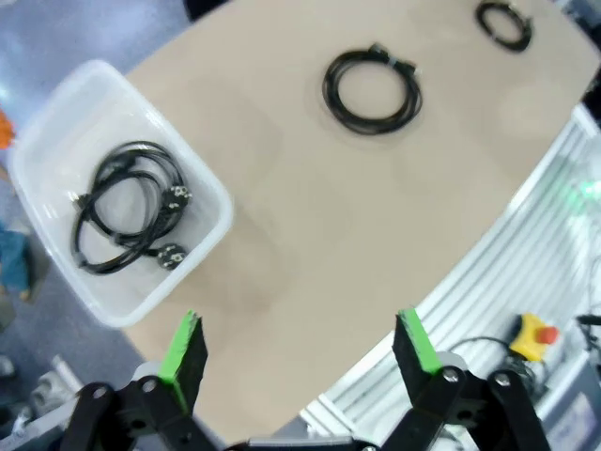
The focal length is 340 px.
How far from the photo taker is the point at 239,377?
0.45 meters

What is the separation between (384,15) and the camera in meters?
0.53

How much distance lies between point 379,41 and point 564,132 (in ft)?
1.89

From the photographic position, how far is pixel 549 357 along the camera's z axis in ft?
1.98

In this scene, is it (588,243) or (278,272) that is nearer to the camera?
(278,272)

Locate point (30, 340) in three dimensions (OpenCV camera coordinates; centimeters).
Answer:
(-135.6, 54.7, 126.6)

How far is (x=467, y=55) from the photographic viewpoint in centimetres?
51.9

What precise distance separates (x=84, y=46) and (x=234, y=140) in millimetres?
1776

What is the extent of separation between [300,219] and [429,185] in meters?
0.20

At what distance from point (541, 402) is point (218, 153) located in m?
0.83

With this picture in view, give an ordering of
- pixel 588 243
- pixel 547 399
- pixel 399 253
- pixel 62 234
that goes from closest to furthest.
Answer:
pixel 62 234 < pixel 399 253 < pixel 547 399 < pixel 588 243

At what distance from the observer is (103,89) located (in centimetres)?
42.0

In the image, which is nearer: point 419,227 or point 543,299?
point 419,227

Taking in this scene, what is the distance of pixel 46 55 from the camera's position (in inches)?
57.86

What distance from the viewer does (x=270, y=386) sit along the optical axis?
0.45 meters

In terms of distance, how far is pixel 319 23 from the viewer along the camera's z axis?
20.40 inches

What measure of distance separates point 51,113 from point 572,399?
3.761ft

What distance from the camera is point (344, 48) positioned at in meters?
0.51

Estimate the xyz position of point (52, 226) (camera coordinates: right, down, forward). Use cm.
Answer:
(-32.3, -0.6, 36.2)

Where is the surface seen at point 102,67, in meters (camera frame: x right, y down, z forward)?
(-0.271, -0.226, 0.375)

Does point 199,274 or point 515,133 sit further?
point 515,133

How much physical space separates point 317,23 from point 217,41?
0.18 metres

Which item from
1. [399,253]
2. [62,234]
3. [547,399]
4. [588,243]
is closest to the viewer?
[62,234]
